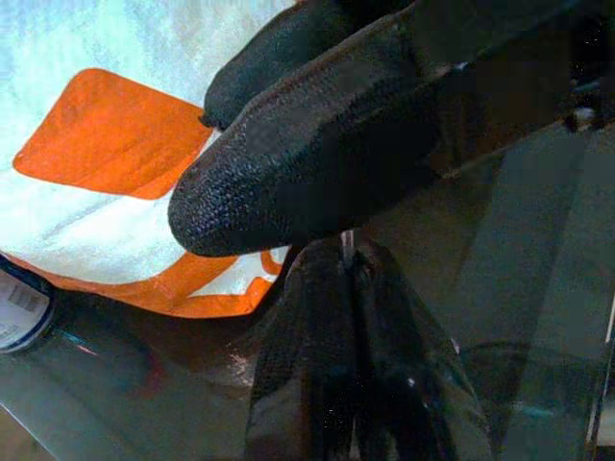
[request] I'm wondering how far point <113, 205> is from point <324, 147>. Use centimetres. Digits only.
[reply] 17.7
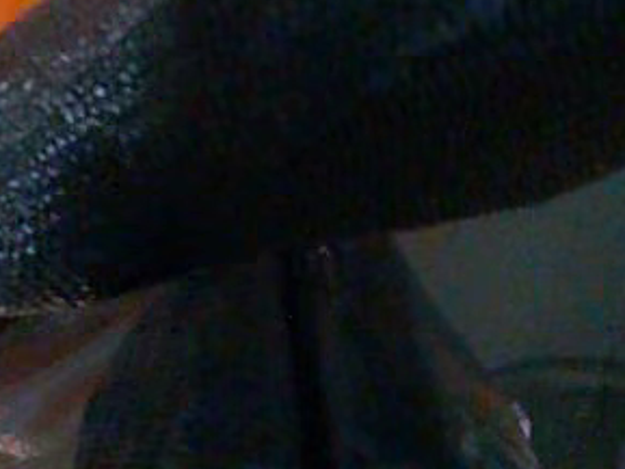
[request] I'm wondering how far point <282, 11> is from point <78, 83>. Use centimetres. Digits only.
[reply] 1.3
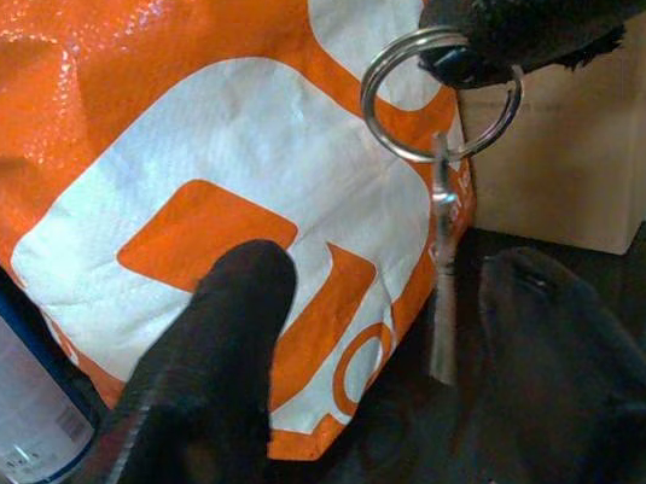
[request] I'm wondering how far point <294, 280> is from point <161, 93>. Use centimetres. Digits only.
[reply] 13.5
